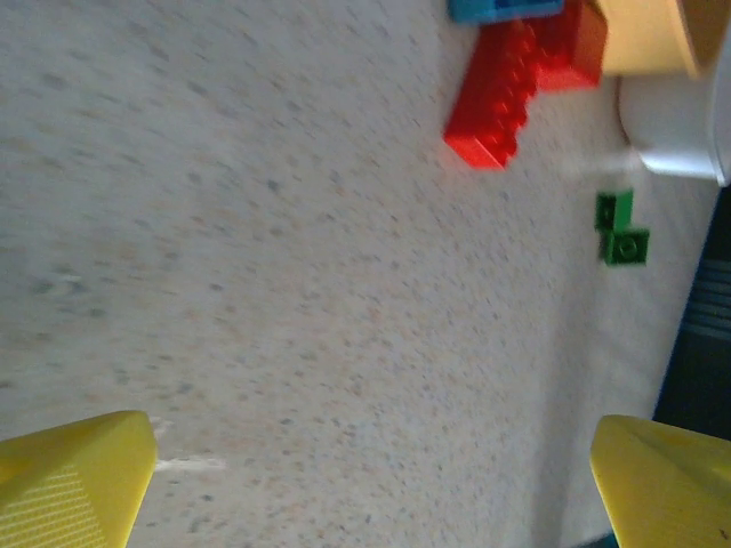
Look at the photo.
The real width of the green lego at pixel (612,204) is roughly 3cm.
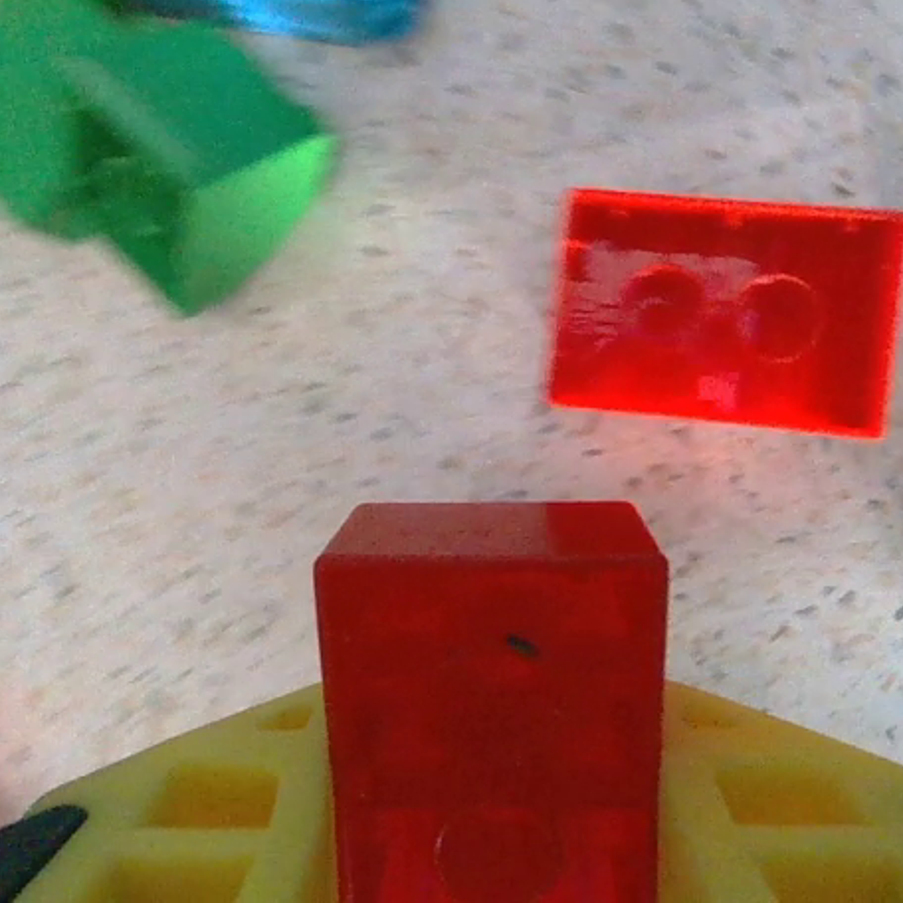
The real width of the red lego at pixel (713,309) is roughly 3cm.
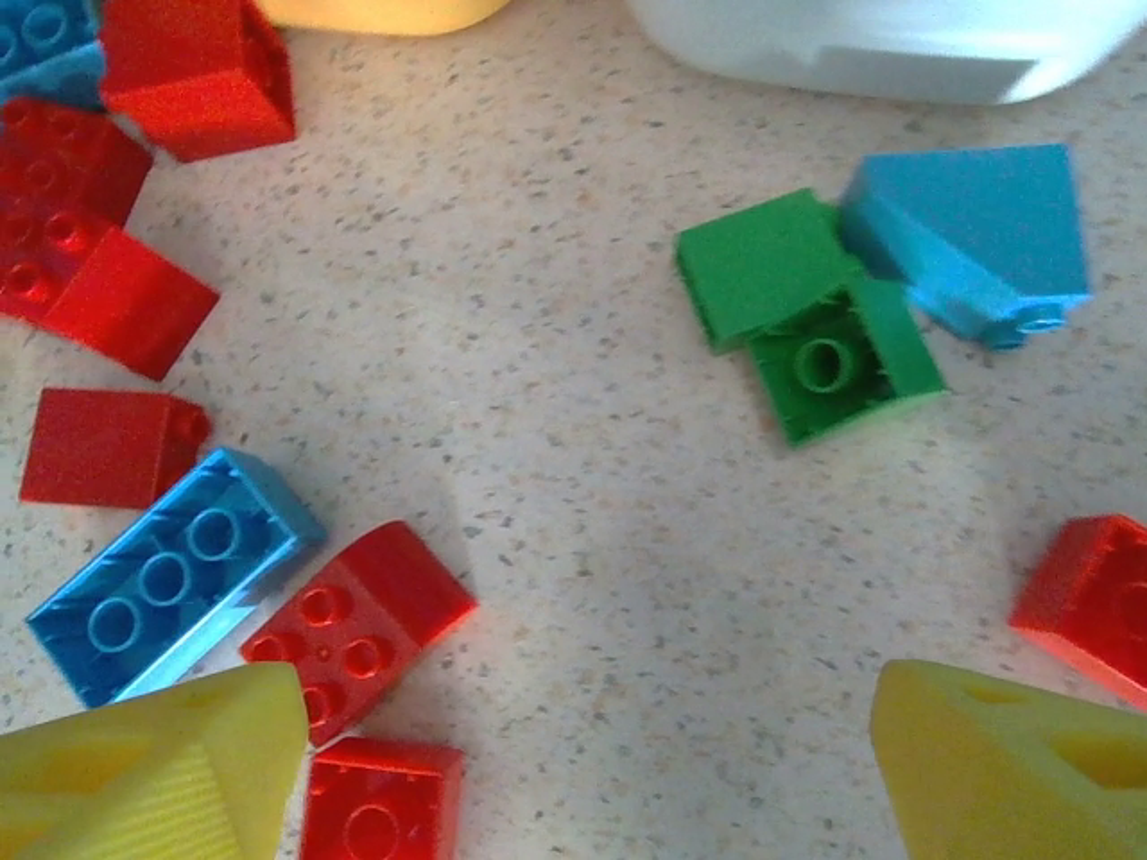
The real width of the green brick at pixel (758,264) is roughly 4cm.
